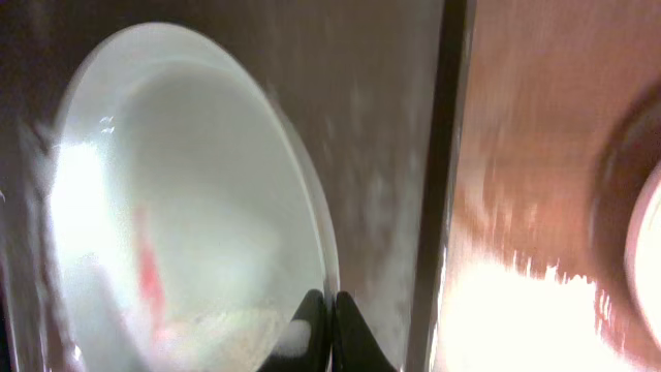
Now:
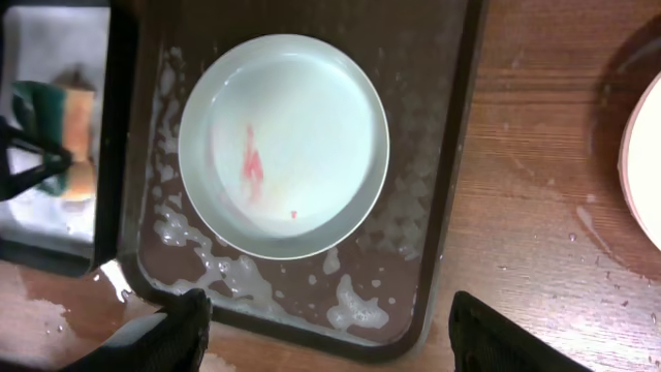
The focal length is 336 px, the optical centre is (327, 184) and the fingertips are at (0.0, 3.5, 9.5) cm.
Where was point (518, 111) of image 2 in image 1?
[507, 191]
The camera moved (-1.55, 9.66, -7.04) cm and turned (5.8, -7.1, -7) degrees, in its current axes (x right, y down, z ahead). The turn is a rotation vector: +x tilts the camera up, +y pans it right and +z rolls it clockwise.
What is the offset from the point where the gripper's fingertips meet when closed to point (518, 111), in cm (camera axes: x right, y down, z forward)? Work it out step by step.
Same point in image 1: (507, 191)
Lens distortion: small
Without the rotation = (507, 191) rotated by (-5.8, 7.1, 7) degrees = (562, 254)
Shift in y = 254 - 111 = 143 px
Pixels from centre = 254 - 184 = 70 px
Depth = (focal length · move down - pixels from centre · move ahead) / shift = (336 · 9.66 - 70 · (-7.04)) / 143 = (3245.76 - (-492.8)) / 143 = 3738.56 / 143 = 26.1 cm
Right of the camera ≈ 15.0 cm
Down from the camera ≈ -5.8 cm
Offset = (right, down, depth) - fingertips = (15.0, -5.8, 26.1) - (0.0, 3.5, 9.5) = (15.0, -9.3, 16.6) cm
Between the fingers? no
